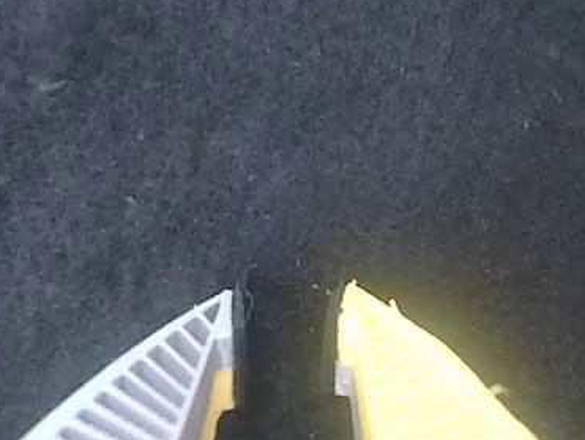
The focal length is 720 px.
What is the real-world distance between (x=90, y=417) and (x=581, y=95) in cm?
9.7

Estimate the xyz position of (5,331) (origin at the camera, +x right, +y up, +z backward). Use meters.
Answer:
(-0.047, -0.018, -0.121)

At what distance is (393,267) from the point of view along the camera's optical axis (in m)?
0.126

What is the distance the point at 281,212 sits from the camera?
124 mm

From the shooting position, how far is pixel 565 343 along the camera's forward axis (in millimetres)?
129

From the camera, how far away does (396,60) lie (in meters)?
0.124

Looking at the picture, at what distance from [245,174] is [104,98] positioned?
2.6cm

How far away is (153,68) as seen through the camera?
0.120 metres

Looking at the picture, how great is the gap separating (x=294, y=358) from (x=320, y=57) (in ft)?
0.172

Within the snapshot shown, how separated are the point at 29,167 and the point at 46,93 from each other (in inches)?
0.49

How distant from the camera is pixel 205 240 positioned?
123 mm

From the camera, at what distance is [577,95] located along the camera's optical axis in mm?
127

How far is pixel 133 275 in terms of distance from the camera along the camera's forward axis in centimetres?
12.2

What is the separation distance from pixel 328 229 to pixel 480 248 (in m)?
0.027

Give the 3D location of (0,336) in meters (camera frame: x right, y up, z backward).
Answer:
(-0.048, -0.019, -0.121)

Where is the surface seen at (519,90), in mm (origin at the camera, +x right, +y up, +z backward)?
(40, 23, -126)

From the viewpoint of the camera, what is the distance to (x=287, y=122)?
123 mm

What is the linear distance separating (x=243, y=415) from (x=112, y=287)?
0.103 feet
